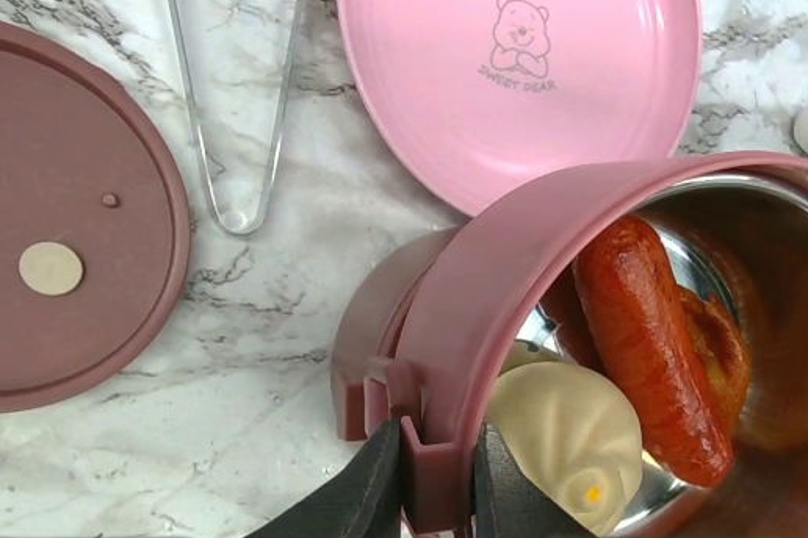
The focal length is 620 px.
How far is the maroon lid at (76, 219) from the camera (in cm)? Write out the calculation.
Physical span ~ 13.1 cm
Edges: (76, 55), (76, 393)
Span in pixels = 393 - 55 = 338 px
Depth = focal length * physical span / span in pixels = 620 * 13.1 / 338 = 24.0 cm
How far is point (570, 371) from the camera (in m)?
0.178
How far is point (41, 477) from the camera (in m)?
0.259
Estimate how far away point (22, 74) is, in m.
0.231
